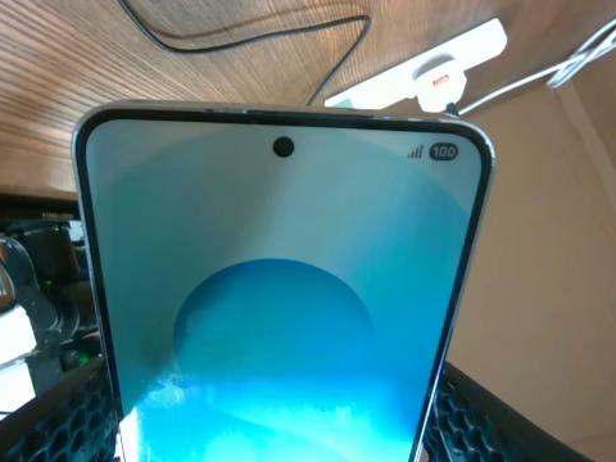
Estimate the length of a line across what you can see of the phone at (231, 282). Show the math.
Real size ≈ 6.9 cm
Opposite edges: (93, 282), (462, 282)
Size in the image = 462 − 93 = 369 px
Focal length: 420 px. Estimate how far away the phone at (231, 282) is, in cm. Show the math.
Distance from the camera = focal length × real size / size in the image = 420 × 6.9 / 369 = 7.9 cm
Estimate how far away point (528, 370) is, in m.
0.78
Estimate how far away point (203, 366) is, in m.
0.09
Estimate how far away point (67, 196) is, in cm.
49.0
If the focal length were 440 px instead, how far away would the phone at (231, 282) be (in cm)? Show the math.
Distance from the camera = focal length × real size / size in the image = 440 × 6.9 / 369 = 8.2 cm
